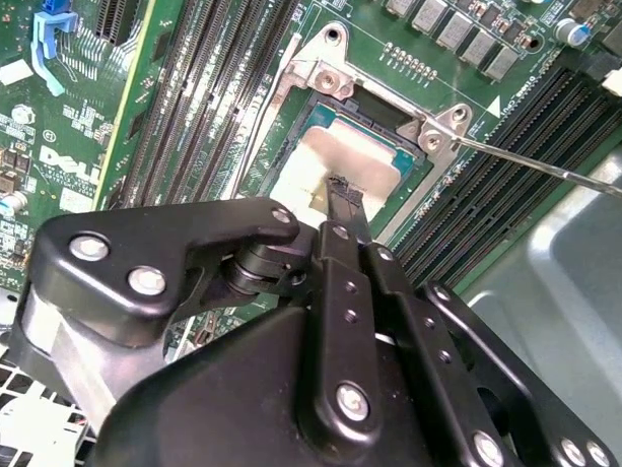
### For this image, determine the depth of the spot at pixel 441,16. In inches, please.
Its depth is about 5.1in.

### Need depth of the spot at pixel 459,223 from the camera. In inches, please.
Approximately 7.0in.

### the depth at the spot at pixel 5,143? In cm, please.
It's 16.2cm away.

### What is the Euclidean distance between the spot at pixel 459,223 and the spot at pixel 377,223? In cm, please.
Close to 3.6cm.

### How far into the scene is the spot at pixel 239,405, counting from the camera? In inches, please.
Roughly 2.4in from the viewpoint.

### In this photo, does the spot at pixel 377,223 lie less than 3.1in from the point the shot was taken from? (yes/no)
No.

